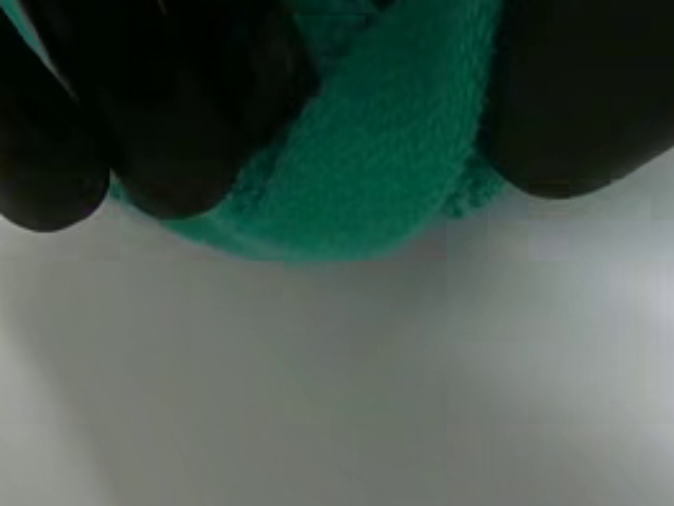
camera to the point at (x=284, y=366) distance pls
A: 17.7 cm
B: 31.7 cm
A
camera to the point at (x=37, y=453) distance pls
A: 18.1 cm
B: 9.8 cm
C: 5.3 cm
A
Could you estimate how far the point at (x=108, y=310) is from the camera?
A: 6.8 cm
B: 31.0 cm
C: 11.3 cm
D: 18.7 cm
D
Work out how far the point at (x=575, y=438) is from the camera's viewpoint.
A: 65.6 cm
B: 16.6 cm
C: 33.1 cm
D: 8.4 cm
B
